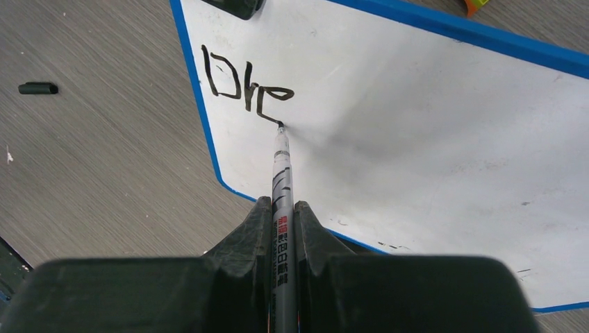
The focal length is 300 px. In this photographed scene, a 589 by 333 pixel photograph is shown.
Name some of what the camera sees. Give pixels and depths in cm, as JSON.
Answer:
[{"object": "marker", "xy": [280, 163], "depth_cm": 15.1}]

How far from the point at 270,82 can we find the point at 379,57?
56mm

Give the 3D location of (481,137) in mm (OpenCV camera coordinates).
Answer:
(85, -15, 133)

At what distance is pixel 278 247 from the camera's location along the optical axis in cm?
11.1

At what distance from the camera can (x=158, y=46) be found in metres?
0.31

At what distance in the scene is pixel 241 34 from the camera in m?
0.14

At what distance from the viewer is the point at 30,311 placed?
0.03 meters

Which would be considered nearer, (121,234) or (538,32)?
(538,32)

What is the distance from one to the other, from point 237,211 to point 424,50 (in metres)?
0.25

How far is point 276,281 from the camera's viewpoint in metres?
0.10

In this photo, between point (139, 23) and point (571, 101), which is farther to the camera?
point (139, 23)

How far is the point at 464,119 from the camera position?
0.421ft

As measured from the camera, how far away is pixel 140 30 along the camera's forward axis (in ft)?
1.03

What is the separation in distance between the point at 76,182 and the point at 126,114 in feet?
0.36

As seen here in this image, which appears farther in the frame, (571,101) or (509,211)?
(509,211)

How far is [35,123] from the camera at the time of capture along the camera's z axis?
35.5cm

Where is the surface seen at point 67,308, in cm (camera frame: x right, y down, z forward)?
(-2.3, 1.4, 3.1)

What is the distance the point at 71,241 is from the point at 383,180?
1.262ft
